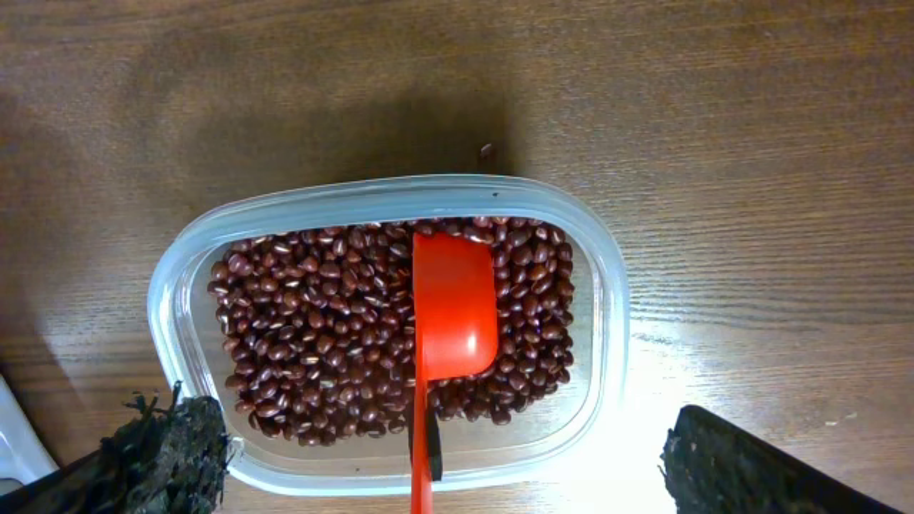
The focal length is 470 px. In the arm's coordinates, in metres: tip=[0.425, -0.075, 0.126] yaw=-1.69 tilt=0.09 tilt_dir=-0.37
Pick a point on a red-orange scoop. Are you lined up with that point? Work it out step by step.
Red-orange scoop: pixel (452, 261)
Going straight down, the gripper lands at: (449, 291)
Gap right in the picture: about 0.001 m
Gap up in the picture: about 0.008 m
Picture right, in the arm's axes = (cos(yaw), sin(yaw)) = (cos(-1.69), sin(-1.69)) = (-0.119, -0.993)
Picture up, in the arm's axes = (-sin(yaw), cos(yaw)) = (0.993, -0.119)
Move = gap right * picture right + gap up * picture up = 0.001 * (-0.119, -0.993) + 0.008 * (0.993, -0.119) = (0.008, -0.002) m
Target = tip + move = (0.425, -0.075) + (0.008, -0.002) = (0.433, -0.077) m
Distance to move = sqrt(0.008^2 + (-0.002)^2) = 0.008 m
Lined up (within 0.02 m)? 0.008 < 0.02, so yes
